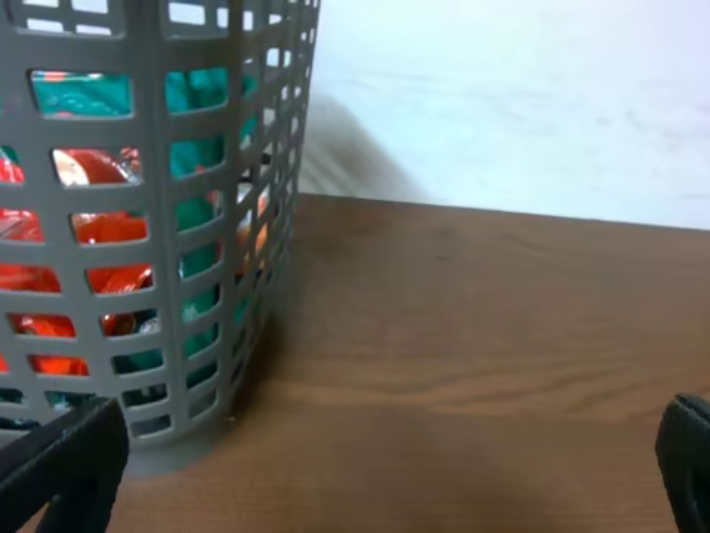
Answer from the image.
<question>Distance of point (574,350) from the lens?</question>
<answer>15.1 inches</answer>
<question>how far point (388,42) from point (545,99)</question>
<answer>7.7 inches</answer>
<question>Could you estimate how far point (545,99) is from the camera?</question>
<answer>21.6 inches</answer>
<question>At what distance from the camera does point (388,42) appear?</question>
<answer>20.9 inches</answer>
